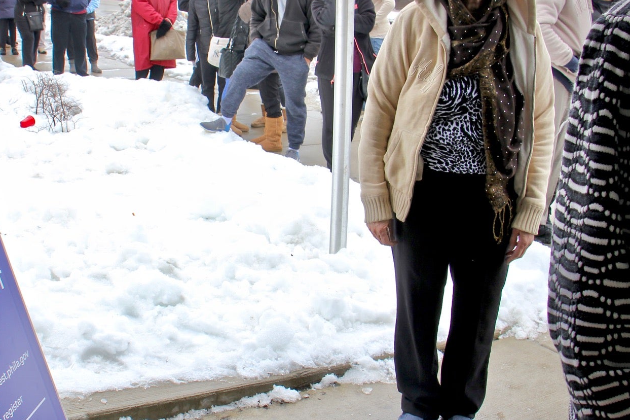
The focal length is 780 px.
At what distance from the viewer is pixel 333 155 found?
4976 millimetres

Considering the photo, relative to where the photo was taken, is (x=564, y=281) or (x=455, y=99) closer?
(x=564, y=281)

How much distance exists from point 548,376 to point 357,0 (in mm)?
4152

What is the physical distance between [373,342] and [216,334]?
80 cm

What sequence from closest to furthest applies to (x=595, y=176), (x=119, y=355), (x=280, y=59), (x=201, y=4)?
(x=595, y=176), (x=119, y=355), (x=280, y=59), (x=201, y=4)

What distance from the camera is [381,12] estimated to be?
7.96 meters

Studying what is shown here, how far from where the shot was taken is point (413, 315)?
3.03m

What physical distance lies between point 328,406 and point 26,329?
1.56 metres

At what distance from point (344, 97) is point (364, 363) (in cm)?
196

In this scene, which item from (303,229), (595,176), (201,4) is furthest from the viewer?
(201,4)

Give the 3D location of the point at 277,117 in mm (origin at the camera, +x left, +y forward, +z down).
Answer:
(406, 8323, -989)

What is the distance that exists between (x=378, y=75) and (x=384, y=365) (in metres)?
1.54

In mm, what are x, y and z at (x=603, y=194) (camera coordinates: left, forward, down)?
(-450, 1270, -25)

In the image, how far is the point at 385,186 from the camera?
2967 mm

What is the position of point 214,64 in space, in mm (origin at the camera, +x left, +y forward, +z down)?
(1173, 9009, -1700)

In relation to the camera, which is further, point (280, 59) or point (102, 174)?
point (280, 59)

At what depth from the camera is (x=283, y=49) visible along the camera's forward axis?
7.34 meters

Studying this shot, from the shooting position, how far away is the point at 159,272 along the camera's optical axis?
4213 millimetres

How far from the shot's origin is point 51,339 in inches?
138

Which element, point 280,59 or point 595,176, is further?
point 280,59

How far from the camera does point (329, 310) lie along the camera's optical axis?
409 cm

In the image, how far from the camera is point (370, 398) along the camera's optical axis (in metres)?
3.55

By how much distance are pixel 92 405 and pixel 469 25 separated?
6.83ft
